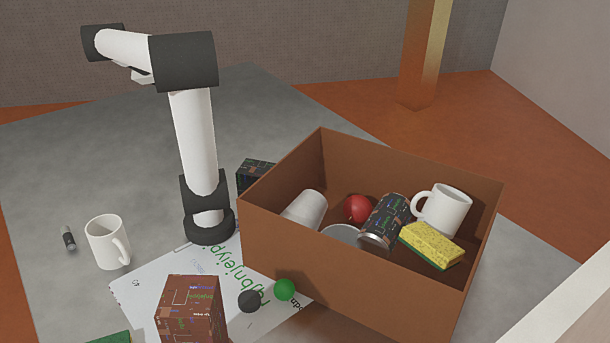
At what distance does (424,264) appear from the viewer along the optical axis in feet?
2.88

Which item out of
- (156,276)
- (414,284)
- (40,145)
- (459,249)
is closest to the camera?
(414,284)

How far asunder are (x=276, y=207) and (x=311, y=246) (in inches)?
7.94

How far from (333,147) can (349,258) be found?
1.147ft

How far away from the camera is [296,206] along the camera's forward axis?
0.81 meters

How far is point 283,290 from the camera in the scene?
0.78m

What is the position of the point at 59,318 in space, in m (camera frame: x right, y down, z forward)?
(-0.430, 0.258, 0.773)

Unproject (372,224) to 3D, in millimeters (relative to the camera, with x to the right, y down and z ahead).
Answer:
(118, 92, 772)

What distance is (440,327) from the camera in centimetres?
67.0

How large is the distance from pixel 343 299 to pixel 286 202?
0.27 metres

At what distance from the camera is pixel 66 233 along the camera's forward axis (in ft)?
3.02

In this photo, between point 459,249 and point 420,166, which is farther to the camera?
point 420,166

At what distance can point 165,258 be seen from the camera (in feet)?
2.91

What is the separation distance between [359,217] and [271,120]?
0.53 m

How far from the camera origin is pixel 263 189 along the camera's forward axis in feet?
2.76

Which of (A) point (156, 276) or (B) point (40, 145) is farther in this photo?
(B) point (40, 145)

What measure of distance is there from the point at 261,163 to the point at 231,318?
0.38 meters

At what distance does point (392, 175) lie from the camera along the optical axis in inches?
37.15

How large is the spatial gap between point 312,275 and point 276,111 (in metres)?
0.73

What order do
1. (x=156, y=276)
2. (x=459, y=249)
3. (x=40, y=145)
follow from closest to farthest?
(x=459, y=249), (x=156, y=276), (x=40, y=145)

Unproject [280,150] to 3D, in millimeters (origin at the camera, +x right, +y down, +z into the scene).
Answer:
(-66, -57, 1211)

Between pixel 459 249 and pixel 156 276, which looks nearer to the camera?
pixel 459 249

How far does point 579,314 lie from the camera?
0.882ft
